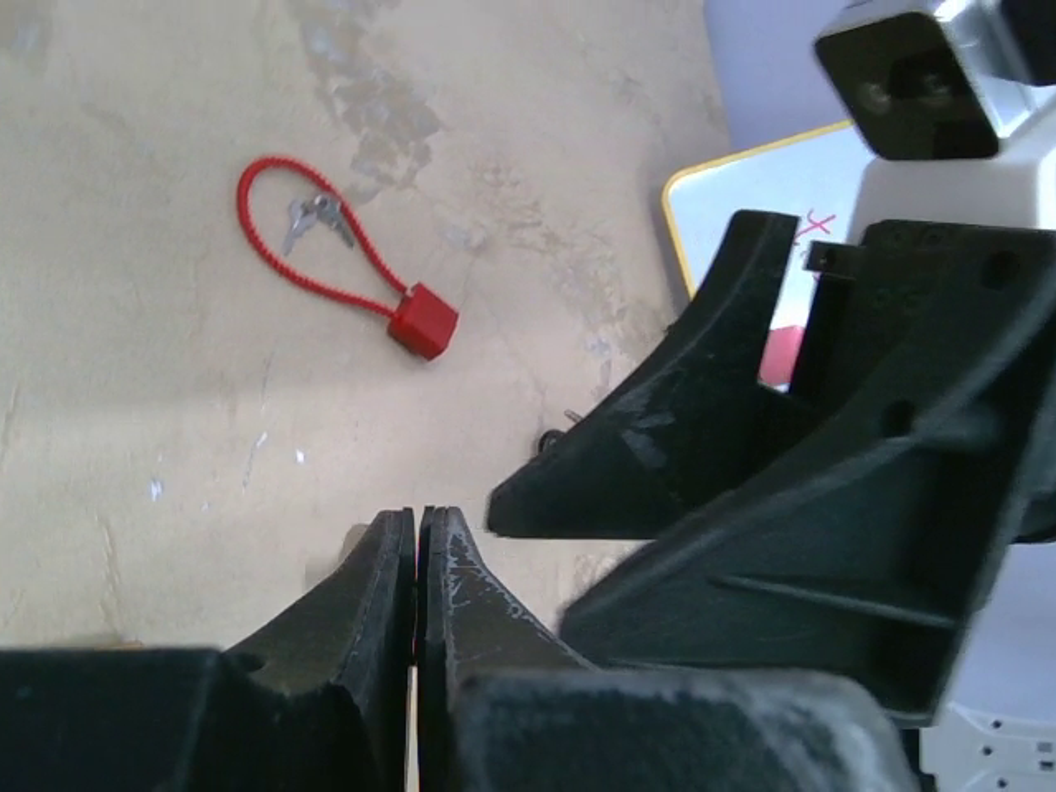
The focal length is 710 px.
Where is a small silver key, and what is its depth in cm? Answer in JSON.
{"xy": [325, 205], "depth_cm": 37.6}
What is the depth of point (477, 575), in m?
0.10
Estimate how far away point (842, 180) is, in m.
0.60
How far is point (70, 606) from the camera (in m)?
0.26
